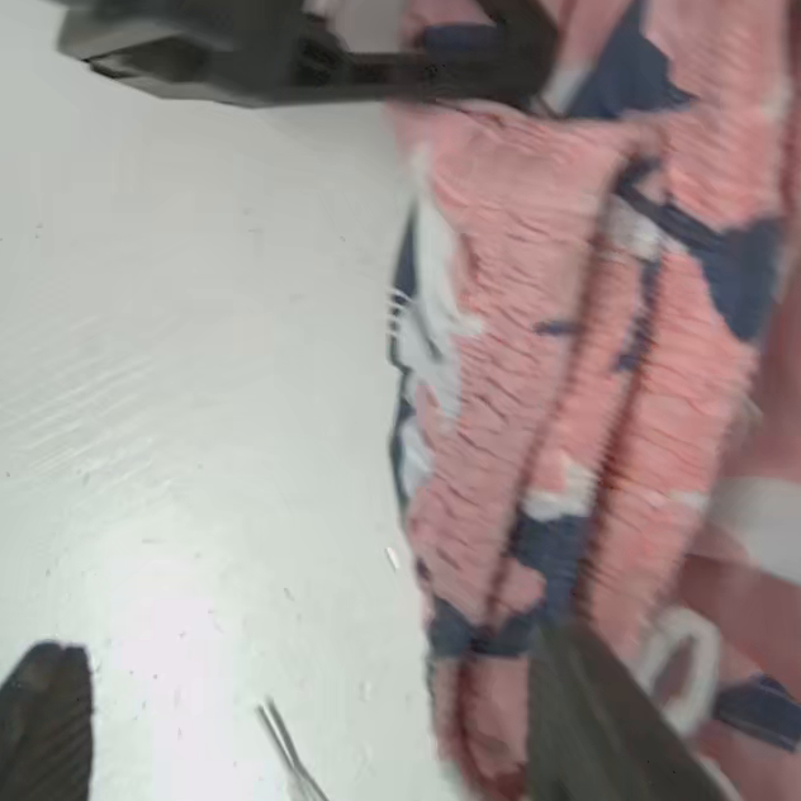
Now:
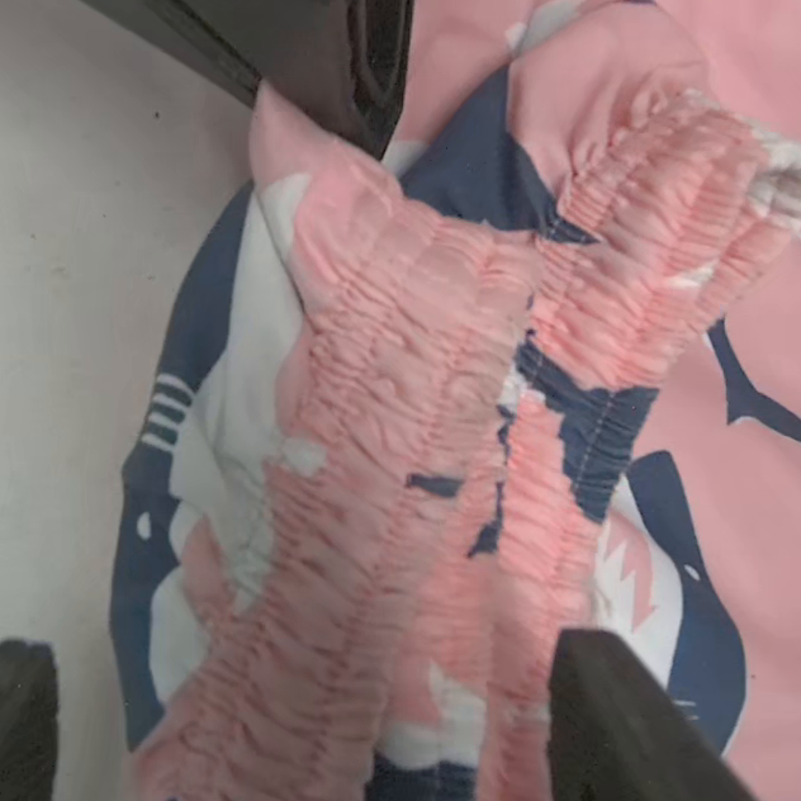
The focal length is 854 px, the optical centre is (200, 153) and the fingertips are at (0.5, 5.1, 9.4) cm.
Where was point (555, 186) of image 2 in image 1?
[675, 60]
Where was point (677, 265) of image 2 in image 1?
[756, 98]
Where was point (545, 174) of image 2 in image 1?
[669, 52]
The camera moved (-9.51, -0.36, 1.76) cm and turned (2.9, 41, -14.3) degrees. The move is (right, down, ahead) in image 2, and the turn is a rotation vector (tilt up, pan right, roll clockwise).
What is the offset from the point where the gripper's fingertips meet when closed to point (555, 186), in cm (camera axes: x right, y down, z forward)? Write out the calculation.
In image 1: (675, 60)
Lens distortion: small
Corrected for the turn = (675, 60) rotated by (-2.9, -41, 14.3) degrees = (27, 146)
Shift in x = 27 - 555 = -528 px
Pixels from centre = 27 - 200 = -173 px
Depth = (focal length · move right - pixels from centre · move ahead) / shift = (854 · (-9.51) - (-173) · 1.76) / (-528) = (-8121.54 - (-304.48)) / (-528) = -7817.06 / (-528) = 14.8 cm
Right of the camera = (x - centre x) · depth / focal length = (555 - 200) · 14.8 / 854 = 6.2 cm
Down from the camera = (y - centre y) · depth / focal length = (186 - 153) · 14.8 / 854 = 0.6 cm
From the fingertips = (right, down, depth) - fingertips = (6.2, 0.6, 14.8) - (0.5, 5.1, 9.4) = (5.7, -4.5, 5.4) cm
Between the fingers? no
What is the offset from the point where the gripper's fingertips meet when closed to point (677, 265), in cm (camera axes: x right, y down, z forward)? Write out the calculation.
In image 1: (756, 98)
Lens distortion: small
Corrected for the turn = (756, 98) rotated by (-2.9, -41, 14.3) degrees = (78, 194)
Shift in x = 78 - 677 = -599 px
Pixels from centre = 78 - 200 = -122 px
Depth = (focal length · move right - pixels from centre · move ahead) / shift = (854 · (-9.51) - (-122) · 1.76) / (-599) = (-8121.54 - (-214.72)) / (-599) = -7906.82 / (-599) = 13.2 cm
Right of the camera = (x - centre x) · depth / focal length = (677 - 200) · 13.2 / 854 = 7.4 cm
Down from the camera = (y - centre y) · depth / focal length = (265 - 153) · 13.2 / 854 = 1.7 cm
From the fingertips = (right, down, depth) - fingertips = (7.4, 1.7, 13.2) - (0.5, 5.1, 9.4) = (6.9, -3.4, 3.8) cm
Between the fingers? no
